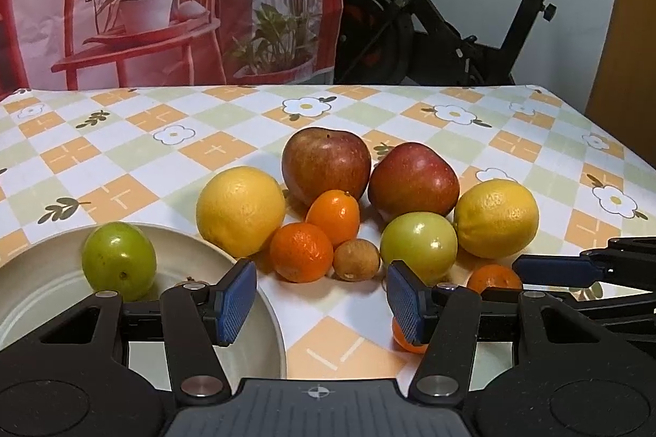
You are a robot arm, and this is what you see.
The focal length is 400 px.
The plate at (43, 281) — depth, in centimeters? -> 20.4 cm.
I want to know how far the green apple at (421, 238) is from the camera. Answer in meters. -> 0.227 m.
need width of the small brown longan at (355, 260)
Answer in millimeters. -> 28 mm.
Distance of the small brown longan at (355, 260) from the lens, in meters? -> 0.235 m.
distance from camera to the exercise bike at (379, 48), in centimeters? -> 138.2 cm.
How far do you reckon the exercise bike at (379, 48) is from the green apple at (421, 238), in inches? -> 49.8 in.
